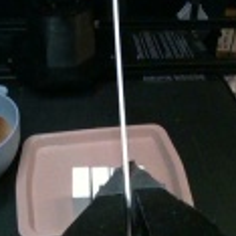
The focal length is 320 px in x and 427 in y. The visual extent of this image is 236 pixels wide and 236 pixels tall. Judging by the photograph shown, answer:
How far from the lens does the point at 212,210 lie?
1.362ft

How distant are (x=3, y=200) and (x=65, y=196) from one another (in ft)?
0.26

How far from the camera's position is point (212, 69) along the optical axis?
2.138ft

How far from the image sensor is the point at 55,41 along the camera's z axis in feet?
1.86

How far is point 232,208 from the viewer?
41.8 centimetres

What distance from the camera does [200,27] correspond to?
0.78 metres

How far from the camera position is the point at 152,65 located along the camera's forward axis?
0.64 m

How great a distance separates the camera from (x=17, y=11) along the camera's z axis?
776mm

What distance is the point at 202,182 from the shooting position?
447 millimetres

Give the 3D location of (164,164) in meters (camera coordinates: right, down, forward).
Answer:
(0.068, 0.051, 0.465)

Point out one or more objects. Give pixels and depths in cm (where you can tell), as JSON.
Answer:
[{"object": "pink tray", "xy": [53, 194], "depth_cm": 41.2}, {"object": "cleaver", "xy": [122, 73]}]

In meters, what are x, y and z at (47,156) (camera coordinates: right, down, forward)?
(-0.102, 0.042, 0.458)
